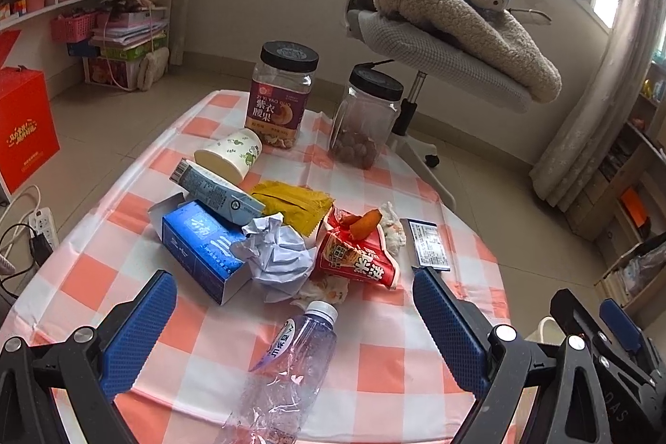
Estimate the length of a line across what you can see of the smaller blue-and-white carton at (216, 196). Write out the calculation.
True span ≈ 3.8 cm
Endpoints: (210, 209), (226, 179)
Apparent span = √((226 − 210)² + (209 − 179)²) = 34 px
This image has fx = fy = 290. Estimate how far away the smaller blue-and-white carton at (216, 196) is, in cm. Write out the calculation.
Depth = focal length × true span / apparent span = 290 × 3.8 / 34 = 32.4 cm
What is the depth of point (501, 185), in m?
1.19
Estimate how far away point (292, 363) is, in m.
0.22
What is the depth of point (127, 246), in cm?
30.5
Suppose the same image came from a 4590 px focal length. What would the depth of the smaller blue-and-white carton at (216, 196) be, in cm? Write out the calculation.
Depth = focal length × true span / apparent span = 4590 × 3.8 / 34 = 513.0 cm
